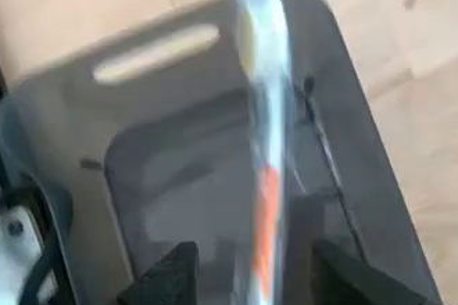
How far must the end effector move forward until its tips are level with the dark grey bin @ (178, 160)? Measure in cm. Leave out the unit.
14.2

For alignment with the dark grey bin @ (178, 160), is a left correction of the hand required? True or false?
true

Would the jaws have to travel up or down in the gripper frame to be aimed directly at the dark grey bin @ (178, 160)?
down

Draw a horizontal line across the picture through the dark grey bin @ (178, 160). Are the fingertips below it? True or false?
true

